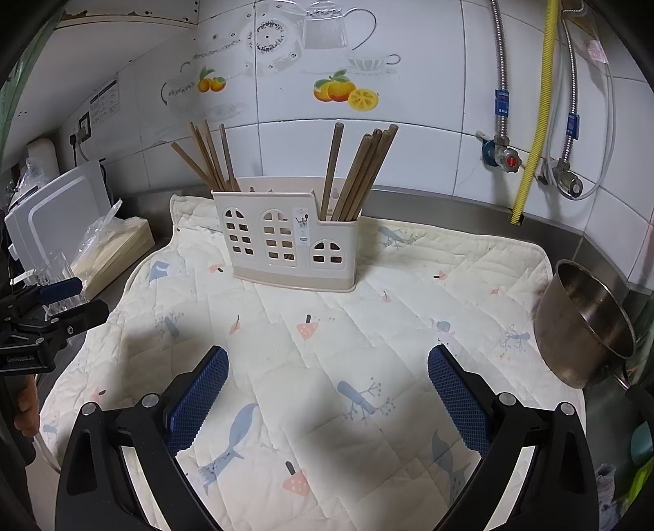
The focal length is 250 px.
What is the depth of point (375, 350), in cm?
26.8
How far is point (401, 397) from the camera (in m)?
0.219
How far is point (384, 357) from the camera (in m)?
0.259
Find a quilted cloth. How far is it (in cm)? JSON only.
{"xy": [328, 426], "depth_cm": 19.8}
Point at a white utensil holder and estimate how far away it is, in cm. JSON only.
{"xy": [278, 240], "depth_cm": 31.1}
